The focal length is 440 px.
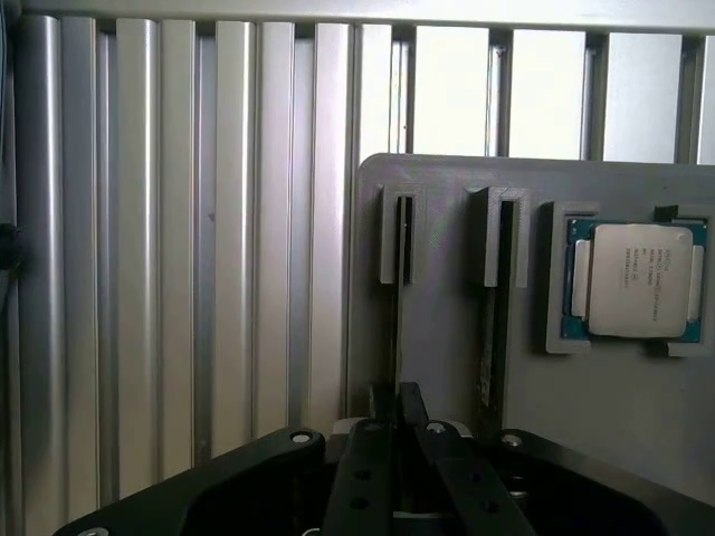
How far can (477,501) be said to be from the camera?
75 millimetres

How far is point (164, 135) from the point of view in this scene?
18.0 centimetres

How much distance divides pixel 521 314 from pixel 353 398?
0.250 ft

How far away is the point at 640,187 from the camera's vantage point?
6.88 inches

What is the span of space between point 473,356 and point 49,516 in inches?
7.53

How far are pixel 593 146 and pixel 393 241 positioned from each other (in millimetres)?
100

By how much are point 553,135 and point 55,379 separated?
0.231 meters

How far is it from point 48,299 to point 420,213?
0.514 ft

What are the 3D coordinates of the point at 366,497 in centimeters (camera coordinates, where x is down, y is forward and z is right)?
(4.0, 7.8, 0.2)

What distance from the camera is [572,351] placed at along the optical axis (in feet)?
0.546

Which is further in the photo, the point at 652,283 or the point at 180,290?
the point at 180,290

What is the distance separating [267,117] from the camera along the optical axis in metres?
0.180

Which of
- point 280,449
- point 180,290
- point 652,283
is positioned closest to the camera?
point 280,449

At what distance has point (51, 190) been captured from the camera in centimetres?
17.9

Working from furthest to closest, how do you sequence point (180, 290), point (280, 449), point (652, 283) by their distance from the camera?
point (180, 290) > point (652, 283) > point (280, 449)

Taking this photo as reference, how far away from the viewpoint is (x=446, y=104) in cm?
17.9

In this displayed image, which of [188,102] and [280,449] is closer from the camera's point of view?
[280,449]

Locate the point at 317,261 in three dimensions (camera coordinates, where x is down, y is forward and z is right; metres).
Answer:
(-0.005, 0.182, -0.016)

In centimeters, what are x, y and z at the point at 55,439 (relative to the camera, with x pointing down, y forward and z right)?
(7.1, 18.4, -12.8)

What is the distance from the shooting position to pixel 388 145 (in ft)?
0.590

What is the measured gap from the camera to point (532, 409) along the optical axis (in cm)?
17.8

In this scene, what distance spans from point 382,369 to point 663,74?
168 millimetres
